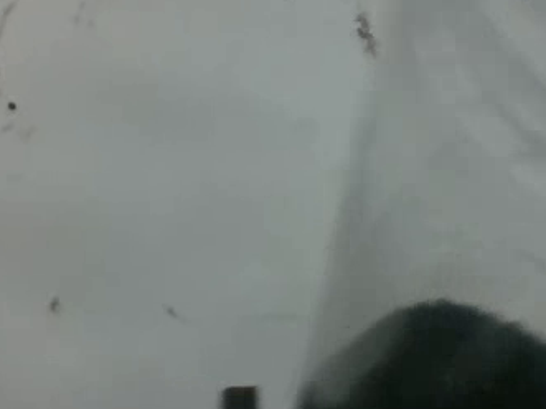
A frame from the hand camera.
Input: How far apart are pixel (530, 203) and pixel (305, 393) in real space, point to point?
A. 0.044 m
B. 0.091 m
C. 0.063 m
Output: B. 0.091 m
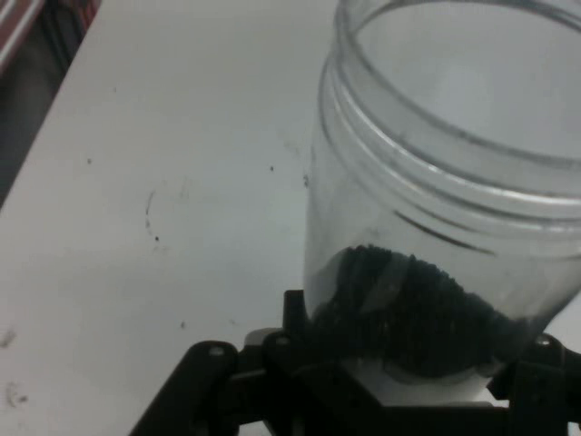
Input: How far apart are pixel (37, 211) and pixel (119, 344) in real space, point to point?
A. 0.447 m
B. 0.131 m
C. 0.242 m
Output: B. 0.131 m
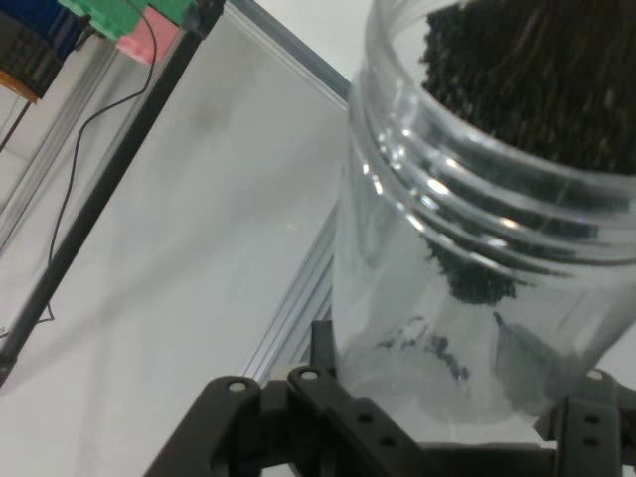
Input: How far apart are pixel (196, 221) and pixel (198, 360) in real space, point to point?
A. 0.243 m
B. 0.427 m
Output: B. 0.427 m
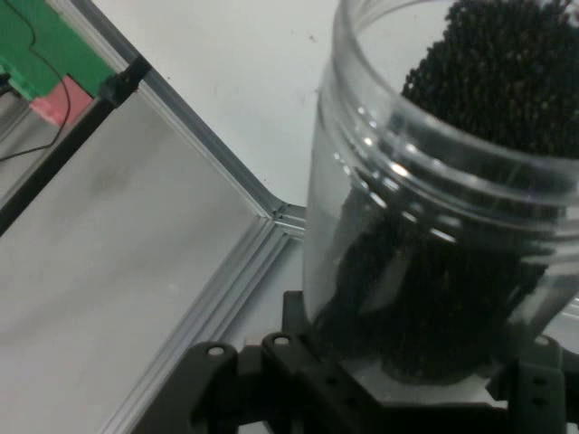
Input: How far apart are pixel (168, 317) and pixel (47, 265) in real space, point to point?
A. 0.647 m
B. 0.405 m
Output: A. 0.647 m
